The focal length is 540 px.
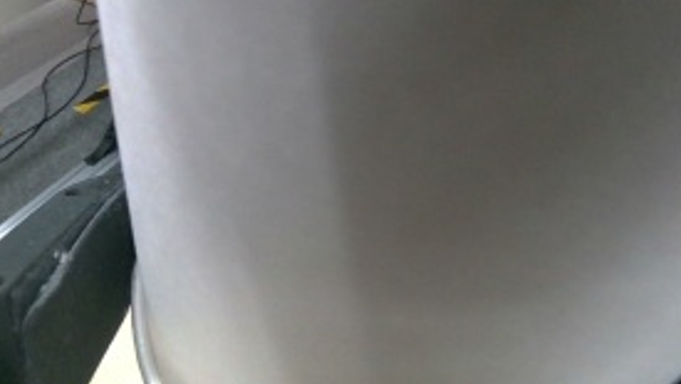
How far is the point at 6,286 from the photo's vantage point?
63mm

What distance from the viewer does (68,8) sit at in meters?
1.923

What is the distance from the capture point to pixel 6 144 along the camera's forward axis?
4.677 ft

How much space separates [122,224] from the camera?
0.085m

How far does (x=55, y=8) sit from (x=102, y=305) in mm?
2207

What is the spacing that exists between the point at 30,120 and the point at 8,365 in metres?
1.701

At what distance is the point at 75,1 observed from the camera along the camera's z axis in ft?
6.426

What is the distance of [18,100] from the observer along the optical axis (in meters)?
1.555

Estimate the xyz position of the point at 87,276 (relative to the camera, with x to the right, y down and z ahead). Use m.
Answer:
(-0.036, 0.012, 0.076)

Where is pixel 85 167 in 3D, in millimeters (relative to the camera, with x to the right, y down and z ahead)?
(-690, -67, 1409)

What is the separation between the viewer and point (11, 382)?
66 millimetres

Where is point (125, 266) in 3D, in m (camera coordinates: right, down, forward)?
(-0.035, 0.012, 0.086)

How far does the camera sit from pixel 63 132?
1492 millimetres

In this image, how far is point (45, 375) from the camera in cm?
6.8
